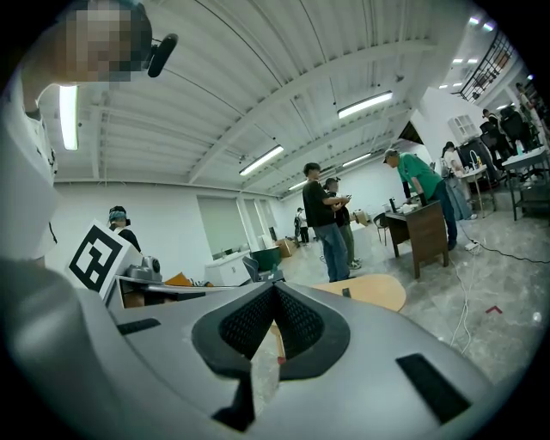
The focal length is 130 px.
1. The point at 211,213 closer than the point at 264,111? Reply YES or NO.
NO
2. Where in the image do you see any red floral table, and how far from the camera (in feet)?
I don't see the red floral table anywhere in the frame.
3. What's the spatial distance between the table at 375,292 and the point at 234,206?
13.4 ft
